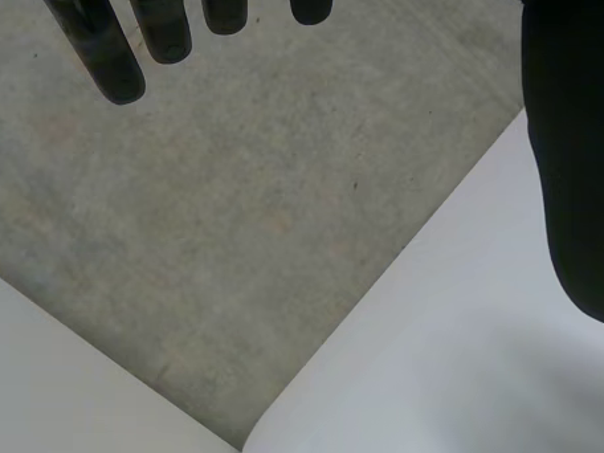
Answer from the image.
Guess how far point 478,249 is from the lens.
Approximately 48.1 centimetres
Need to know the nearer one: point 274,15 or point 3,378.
Point 3,378
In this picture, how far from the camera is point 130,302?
Approximately 65.0 centimetres
